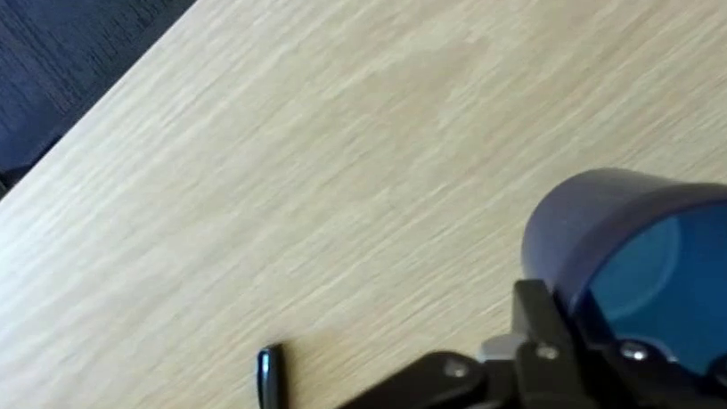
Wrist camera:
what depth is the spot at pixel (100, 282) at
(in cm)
Around 35.9 cm.

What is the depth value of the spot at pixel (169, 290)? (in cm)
34.7 cm, roughly.

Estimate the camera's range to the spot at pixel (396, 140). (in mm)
The camera is 294 mm from the spot at pixel (396, 140).

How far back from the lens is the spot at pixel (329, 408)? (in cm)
I'd say 33.6 cm.

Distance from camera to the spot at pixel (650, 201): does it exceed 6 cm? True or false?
true

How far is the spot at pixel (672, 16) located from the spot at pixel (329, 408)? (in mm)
My estimate is 243 mm.

